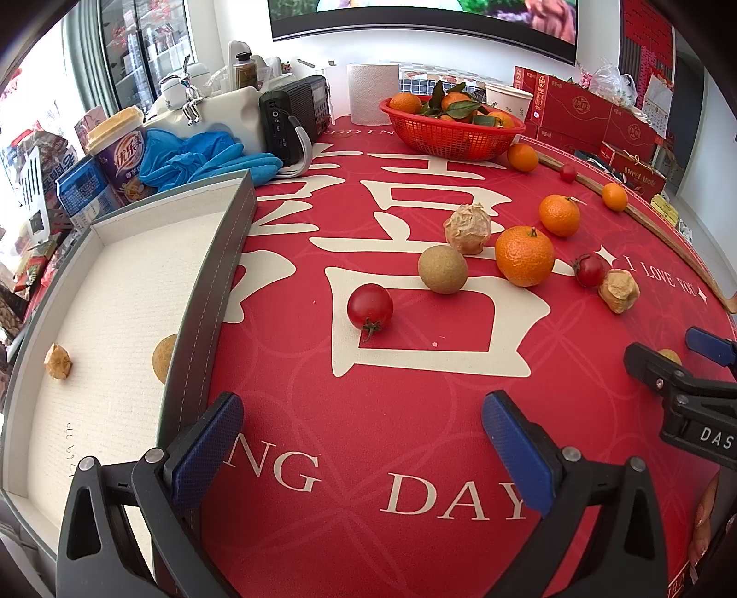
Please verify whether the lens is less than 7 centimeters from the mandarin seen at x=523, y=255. No.
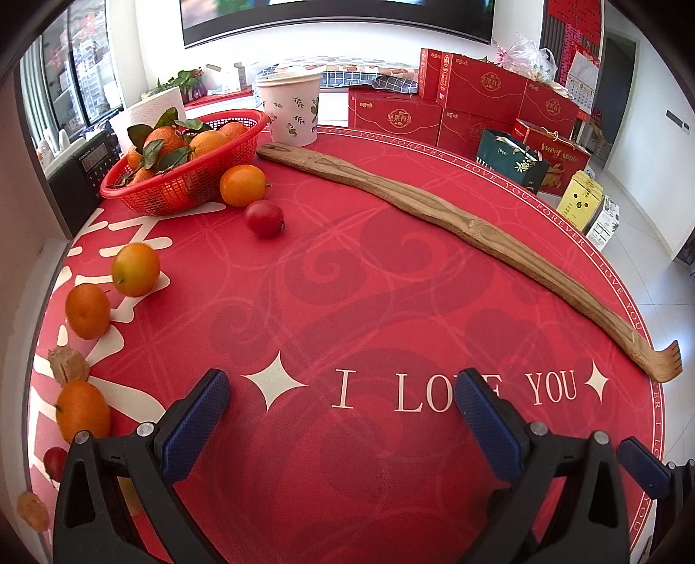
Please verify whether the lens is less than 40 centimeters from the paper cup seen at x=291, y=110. Yes.
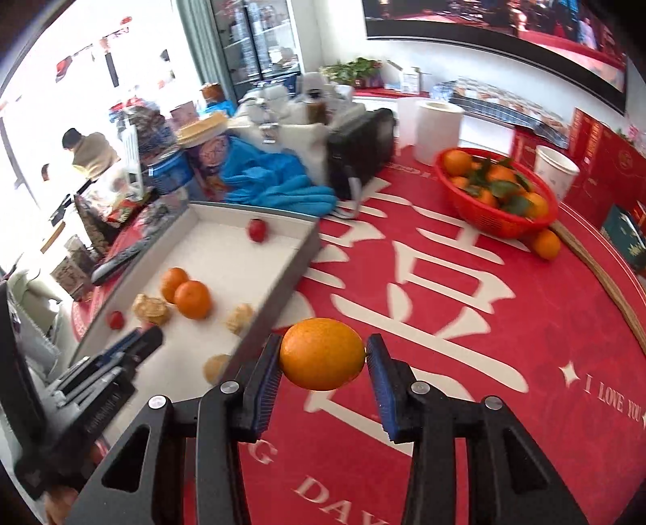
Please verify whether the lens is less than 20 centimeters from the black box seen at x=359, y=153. No.
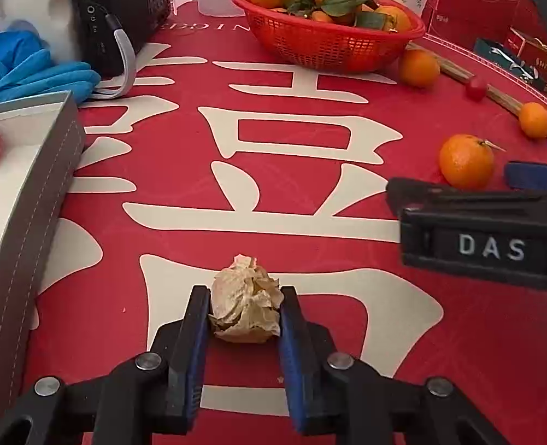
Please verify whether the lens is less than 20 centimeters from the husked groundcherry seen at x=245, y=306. Yes.
